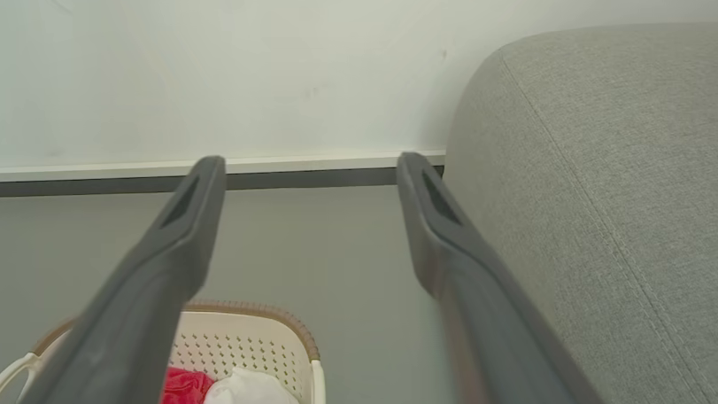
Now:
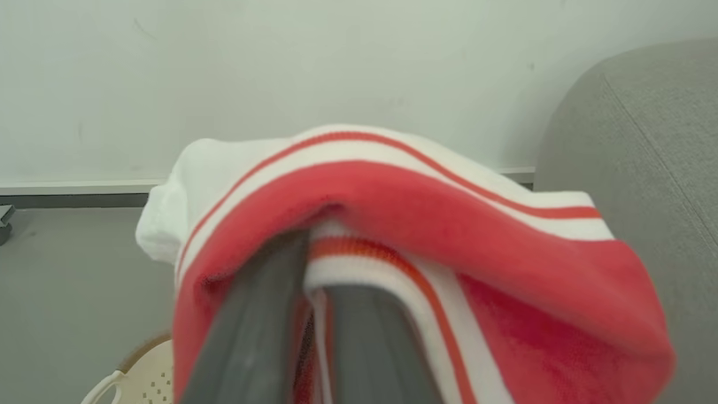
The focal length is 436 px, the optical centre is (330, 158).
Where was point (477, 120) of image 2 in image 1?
[397, 103]
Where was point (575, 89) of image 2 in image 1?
[480, 71]
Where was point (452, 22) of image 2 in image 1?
[372, 7]
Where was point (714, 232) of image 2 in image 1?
[585, 185]
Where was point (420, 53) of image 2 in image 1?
[342, 37]
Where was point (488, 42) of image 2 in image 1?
[405, 27]
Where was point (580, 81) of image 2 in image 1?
[484, 64]
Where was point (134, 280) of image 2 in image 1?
[48, 269]
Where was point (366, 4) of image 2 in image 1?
out of view
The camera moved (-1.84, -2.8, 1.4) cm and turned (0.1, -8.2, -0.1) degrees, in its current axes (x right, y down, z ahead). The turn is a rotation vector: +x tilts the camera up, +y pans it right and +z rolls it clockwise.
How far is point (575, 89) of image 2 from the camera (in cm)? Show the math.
Same point in image 1: (480, 71)
Lens distortion: small
Without the rotation = (480, 71) rotated by (-0.1, 8.2, 0.1) degrees = (554, 67)
Disparity in y = 67 - 89 = -22 px
Pixels from centre = 67 - 158 = -91 px
Depth = (focal length * move down - pixels from centre * move ahead) / disparity = (436 * (-2.8) - (-91) * 1.4) / (-22) = (-1220.8 - (-127.4)) / (-22) = -1093.4 / (-22) = 49.7 cm
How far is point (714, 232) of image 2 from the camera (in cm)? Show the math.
Same point in image 1: (585, 185)
Lens distortion: too large to triangulate
Estimated depth: about 28.4 cm
